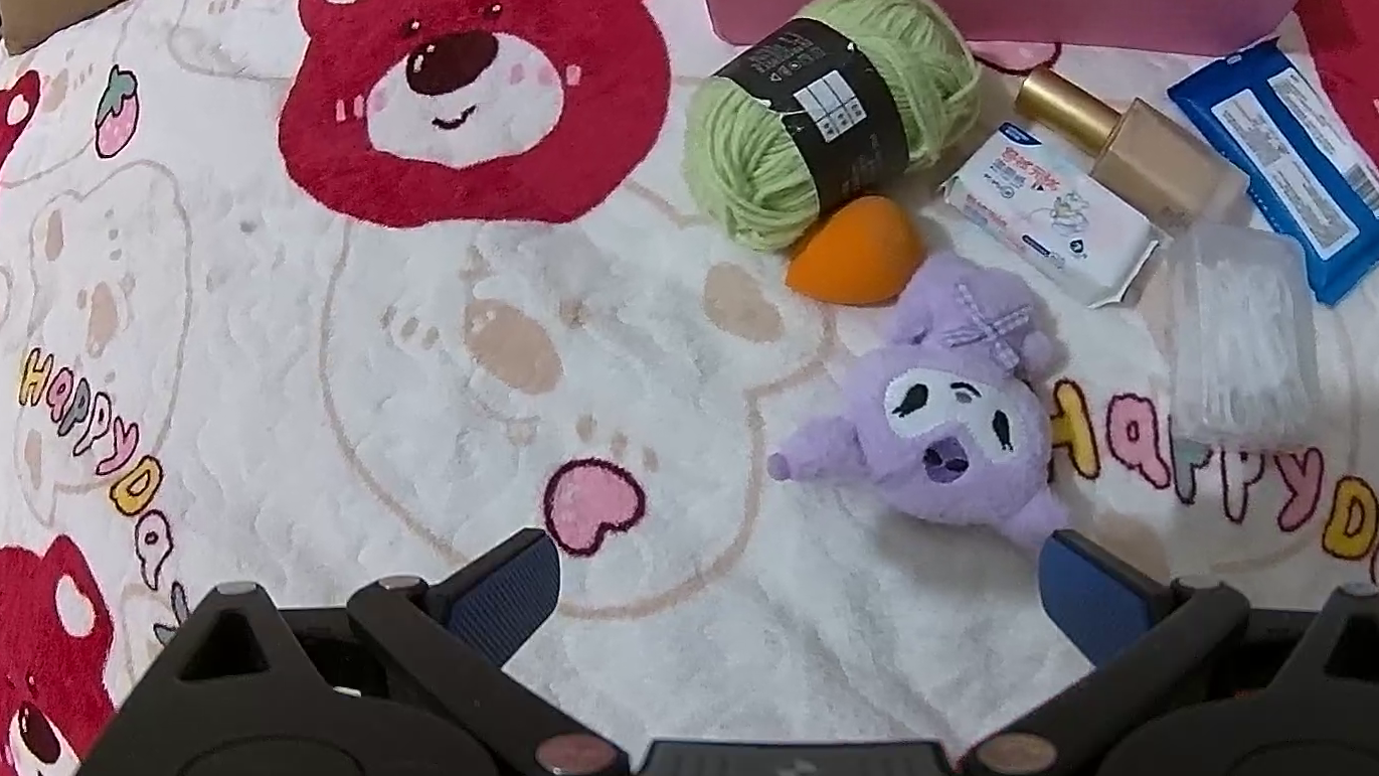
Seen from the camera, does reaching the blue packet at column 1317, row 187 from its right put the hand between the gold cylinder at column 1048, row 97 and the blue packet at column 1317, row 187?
no
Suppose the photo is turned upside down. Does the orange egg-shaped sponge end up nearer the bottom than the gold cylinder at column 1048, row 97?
no
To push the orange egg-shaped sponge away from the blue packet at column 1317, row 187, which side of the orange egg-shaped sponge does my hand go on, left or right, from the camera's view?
right
